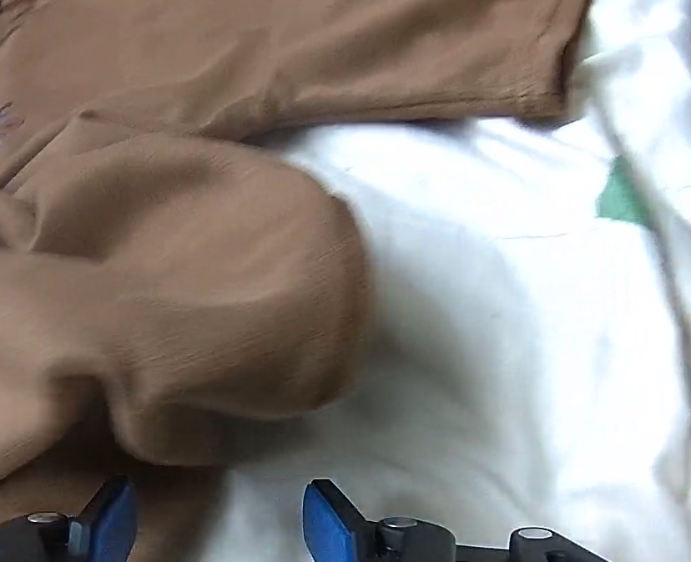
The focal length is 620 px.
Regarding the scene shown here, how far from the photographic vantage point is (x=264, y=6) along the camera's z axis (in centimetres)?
32.2

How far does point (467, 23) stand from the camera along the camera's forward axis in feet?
0.887

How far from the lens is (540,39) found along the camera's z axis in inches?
9.65

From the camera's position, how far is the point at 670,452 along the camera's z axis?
0.511 feet

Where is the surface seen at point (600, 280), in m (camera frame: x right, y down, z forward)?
(0.084, -0.002, 0.192)

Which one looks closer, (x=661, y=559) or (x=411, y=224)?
(x=661, y=559)

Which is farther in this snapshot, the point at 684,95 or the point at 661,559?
the point at 684,95

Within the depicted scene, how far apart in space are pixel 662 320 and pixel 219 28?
0.266m

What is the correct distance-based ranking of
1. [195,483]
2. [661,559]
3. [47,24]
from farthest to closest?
[47,24] > [195,483] > [661,559]

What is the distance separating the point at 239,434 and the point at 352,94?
5.88 inches

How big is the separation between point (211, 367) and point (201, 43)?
248 millimetres

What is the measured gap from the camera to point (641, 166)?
0.222 m

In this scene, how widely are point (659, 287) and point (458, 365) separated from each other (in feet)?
0.234

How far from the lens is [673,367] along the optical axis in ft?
0.548

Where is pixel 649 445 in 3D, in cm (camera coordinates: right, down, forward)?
(8.9, 4.4, 15.9)

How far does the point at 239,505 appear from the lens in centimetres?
17.9

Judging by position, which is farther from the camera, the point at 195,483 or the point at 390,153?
the point at 390,153

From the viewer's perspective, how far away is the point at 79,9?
386mm

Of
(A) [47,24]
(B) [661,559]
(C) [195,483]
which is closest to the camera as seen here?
(B) [661,559]

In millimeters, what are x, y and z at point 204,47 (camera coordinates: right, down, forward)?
(-72, -128, 314)

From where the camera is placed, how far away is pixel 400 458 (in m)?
0.180

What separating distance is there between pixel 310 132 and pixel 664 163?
0.493 ft

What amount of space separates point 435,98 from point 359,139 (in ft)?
0.122
